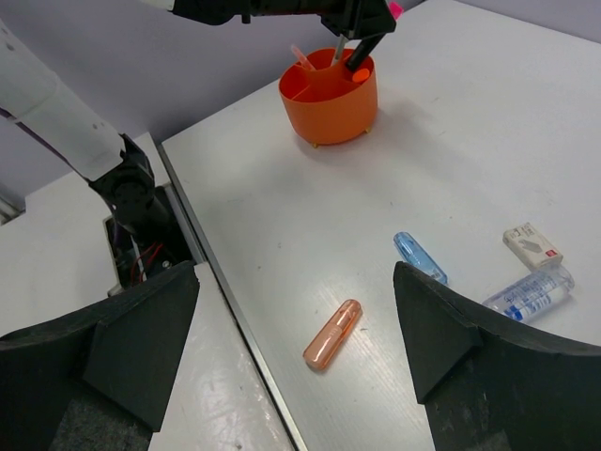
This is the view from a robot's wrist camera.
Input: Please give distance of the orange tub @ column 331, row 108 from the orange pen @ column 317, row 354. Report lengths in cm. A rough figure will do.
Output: approx. 33 cm
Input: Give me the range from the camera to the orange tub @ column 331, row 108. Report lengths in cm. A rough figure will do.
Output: approx. 52 cm
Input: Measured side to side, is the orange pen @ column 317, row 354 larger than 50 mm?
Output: no
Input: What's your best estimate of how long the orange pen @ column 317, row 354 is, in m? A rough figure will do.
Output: approx. 0.08 m
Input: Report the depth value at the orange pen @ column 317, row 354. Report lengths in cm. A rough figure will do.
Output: approx. 38 cm
